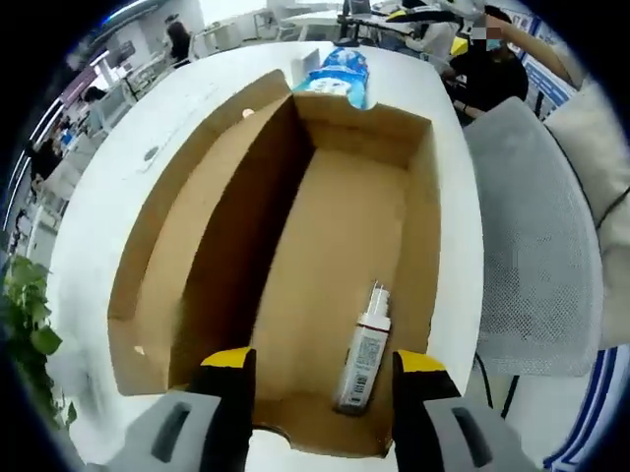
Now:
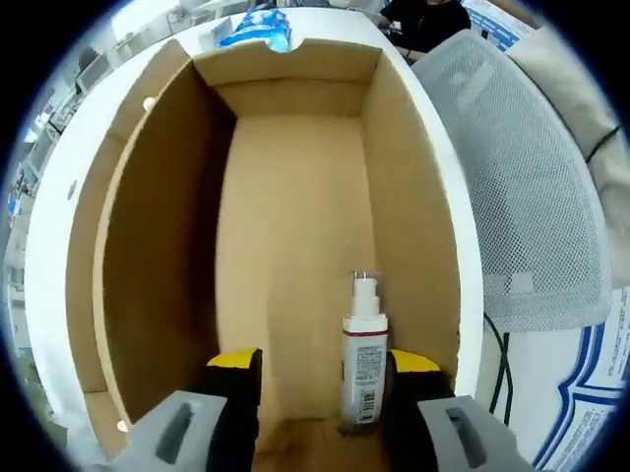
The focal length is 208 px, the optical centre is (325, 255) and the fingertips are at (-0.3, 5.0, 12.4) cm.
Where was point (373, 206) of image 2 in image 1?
[403, 238]
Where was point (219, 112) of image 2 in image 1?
[302, 141]
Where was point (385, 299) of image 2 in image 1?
[393, 310]
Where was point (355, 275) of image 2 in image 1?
[375, 285]
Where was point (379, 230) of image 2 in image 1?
[401, 257]
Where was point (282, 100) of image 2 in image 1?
[353, 143]
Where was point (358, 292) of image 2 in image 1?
[374, 298]
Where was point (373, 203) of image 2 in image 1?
[403, 236]
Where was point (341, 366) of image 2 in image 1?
[346, 352]
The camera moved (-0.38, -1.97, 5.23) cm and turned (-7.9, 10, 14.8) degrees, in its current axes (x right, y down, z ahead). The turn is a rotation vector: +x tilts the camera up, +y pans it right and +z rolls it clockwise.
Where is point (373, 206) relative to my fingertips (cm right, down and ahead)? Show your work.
Match in image 1: (403, 238)
Lens distortion: too large to triangulate
Depth ≈ 15.6 cm
Right of the camera ≈ 3.8 cm
Down from the camera ≈ -3.9 cm
From the fingertips = (right, down, depth) - fingertips = (3.8, -3.9, 15.6) - (-0.3, 5.0, 12.4) = (4.1, -8.9, 3.2) cm
Would the fingertips close on that exact spot? no
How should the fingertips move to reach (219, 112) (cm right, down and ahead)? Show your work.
Match in image 1: (302, 141)
Lens distortion: too large to triangulate
Depth ≈ 14.1 cm
Right of the camera ≈ -9.9 cm
Down from the camera ≈ -13.4 cm
From the fingertips = (right, down, depth) - fingertips = (-9.9, -13.4, 14.1) - (-0.3, 5.0, 12.4) = (-9.6, -18.4, 1.7) cm
Would the fingertips close on that exact spot? no
